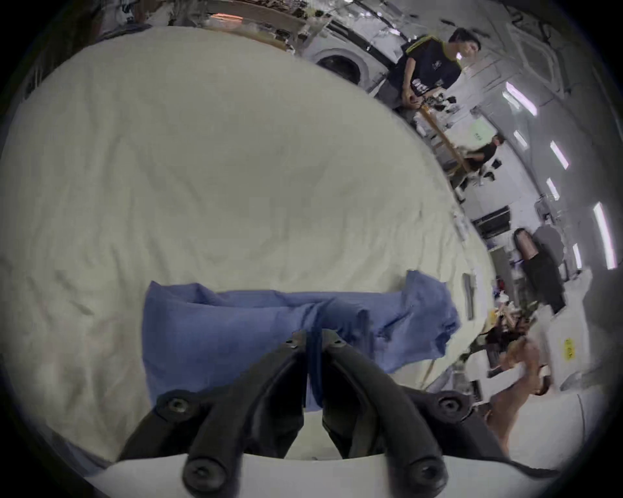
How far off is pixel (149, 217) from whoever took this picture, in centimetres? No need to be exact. The distance between the lens and pixel (149, 217) is 12 cm.
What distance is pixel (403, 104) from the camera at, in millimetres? The depth of pixel (403, 104) is 949 mm.
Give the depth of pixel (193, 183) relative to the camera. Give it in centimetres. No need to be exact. Pixel (193, 183) sits 15 cm from the camera.
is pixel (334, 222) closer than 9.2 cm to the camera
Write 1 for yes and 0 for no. 0
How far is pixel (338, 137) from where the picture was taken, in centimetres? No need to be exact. The estimated depth of pixel (338, 137) from the camera is 31 cm.
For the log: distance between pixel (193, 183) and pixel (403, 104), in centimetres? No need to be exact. Pixel (403, 104) lies at a distance from pixel (193, 183) of about 148 cm.
